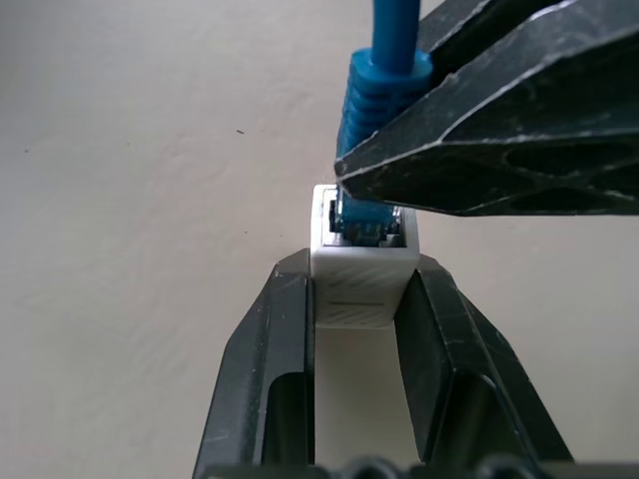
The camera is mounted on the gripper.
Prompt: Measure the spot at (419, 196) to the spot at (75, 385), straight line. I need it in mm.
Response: approx. 92 mm

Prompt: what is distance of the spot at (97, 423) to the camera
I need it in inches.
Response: approx. 3.6 in

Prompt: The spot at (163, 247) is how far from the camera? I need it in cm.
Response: approx. 10.5 cm

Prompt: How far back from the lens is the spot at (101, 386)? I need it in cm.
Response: approx. 9.5 cm

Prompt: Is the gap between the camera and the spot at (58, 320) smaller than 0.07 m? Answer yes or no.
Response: no

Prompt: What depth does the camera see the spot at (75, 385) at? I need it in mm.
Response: approx. 94 mm

